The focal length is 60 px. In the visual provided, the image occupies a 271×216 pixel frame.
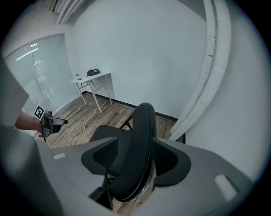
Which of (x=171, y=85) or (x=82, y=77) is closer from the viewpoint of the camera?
(x=171, y=85)

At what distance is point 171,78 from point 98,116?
154.9cm

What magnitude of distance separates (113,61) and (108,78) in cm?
40.9

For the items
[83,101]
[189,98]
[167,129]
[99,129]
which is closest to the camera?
[99,129]

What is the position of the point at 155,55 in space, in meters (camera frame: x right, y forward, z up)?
(0.290, 0.702, 0.697)

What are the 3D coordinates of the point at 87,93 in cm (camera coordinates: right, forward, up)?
(-190.2, 224.6, 53.2)

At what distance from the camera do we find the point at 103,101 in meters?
1.751

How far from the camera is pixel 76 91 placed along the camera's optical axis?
6.564ft

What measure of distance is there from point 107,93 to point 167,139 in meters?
1.703

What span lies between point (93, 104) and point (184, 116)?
2032 mm

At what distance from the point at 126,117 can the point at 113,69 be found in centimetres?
99.9

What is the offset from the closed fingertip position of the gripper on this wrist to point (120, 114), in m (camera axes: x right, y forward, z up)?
(-0.275, 1.233, -0.102)

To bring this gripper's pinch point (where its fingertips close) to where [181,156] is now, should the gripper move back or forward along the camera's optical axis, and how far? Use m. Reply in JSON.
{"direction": "back", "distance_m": 0.062}

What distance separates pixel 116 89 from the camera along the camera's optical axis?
1.394 meters

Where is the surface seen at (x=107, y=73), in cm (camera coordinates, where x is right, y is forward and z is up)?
(-52.7, 114.4, 66.9)

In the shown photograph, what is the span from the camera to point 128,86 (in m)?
1.209

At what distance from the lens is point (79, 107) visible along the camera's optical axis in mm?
1566

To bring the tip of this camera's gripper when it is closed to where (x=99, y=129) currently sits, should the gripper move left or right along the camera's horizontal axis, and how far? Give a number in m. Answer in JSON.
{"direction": "left", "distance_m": 0.355}

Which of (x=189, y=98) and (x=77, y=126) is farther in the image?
(x=77, y=126)

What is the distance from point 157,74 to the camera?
33.33 inches

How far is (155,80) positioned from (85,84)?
2.203m

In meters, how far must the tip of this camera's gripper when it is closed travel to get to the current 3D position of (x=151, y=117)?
0.122

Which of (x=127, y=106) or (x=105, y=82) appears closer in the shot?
(x=105, y=82)

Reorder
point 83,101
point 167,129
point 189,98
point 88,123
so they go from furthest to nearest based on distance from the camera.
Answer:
point 83,101 > point 88,123 > point 167,129 > point 189,98

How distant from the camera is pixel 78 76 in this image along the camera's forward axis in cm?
115.7

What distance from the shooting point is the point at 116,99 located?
159.5 cm

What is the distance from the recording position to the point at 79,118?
1240 mm
